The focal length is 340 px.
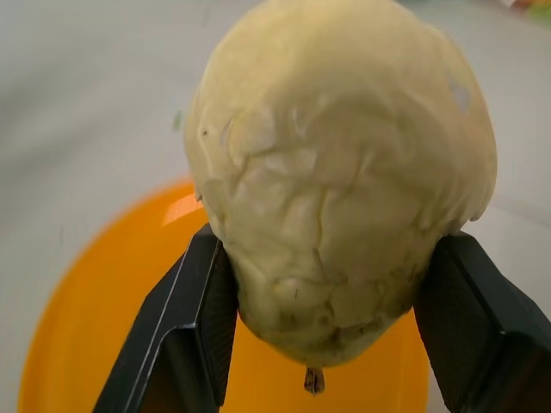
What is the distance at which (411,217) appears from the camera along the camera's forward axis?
0.205 ft

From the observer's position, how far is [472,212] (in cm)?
7.1

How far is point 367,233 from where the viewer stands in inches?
2.38

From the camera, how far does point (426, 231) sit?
2.60 inches

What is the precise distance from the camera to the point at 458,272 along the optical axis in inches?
2.53

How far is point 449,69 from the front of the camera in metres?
0.064

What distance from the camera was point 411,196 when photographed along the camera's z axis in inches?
2.39

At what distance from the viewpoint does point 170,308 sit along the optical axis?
60 mm

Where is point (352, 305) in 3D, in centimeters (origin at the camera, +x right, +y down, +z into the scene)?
(1.6, 2.0, 6.8)

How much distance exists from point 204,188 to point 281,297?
0.026 meters

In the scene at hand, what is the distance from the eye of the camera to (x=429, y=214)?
64mm

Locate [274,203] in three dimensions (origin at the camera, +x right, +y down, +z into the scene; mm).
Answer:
(1, 0, 60)

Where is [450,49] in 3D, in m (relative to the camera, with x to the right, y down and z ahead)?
(0.035, -0.031, 0.066)

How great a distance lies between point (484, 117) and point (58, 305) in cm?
21.6

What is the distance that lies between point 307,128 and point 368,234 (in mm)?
22

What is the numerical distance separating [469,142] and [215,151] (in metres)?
0.048

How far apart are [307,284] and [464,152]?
0.038 m
